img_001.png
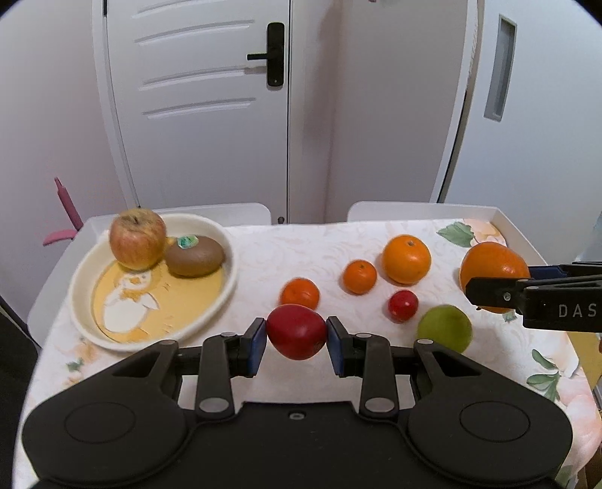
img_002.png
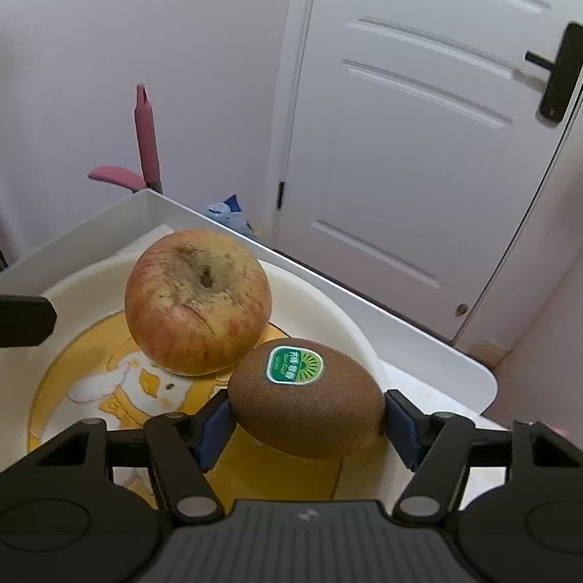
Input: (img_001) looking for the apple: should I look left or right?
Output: left
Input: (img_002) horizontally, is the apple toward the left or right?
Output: left
